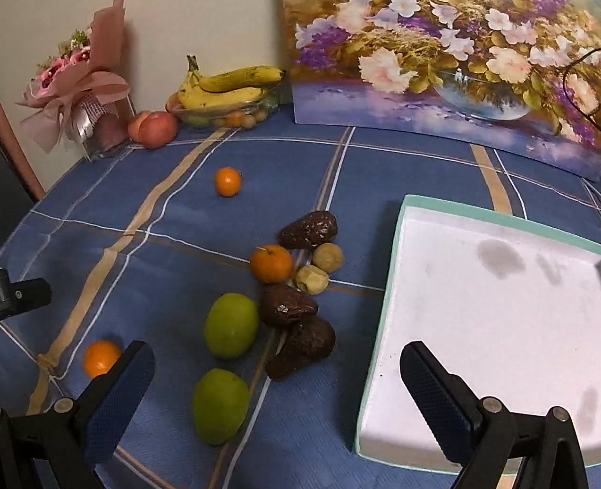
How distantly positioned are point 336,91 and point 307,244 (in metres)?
0.287

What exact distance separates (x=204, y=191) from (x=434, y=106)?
358 mm

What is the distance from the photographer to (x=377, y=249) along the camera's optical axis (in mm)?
264

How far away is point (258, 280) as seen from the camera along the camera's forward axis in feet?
0.807

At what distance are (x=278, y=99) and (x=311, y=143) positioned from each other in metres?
0.156

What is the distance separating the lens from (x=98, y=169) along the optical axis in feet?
1.568

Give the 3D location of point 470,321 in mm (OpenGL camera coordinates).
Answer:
(140, -60, -202)

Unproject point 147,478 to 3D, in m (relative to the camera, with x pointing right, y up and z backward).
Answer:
(-0.109, -0.171, -0.137)

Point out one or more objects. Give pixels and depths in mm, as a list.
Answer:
- flower painting (447, 39): 301 mm

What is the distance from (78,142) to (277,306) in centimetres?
54.0

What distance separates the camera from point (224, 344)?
0.189 metres

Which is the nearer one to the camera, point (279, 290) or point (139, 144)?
point (279, 290)

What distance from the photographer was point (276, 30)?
16.68 inches

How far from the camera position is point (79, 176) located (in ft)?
1.582

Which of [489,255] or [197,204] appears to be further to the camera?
[197,204]

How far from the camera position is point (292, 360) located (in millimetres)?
183

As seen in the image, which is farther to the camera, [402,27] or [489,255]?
[402,27]

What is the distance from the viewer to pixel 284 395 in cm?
18.5
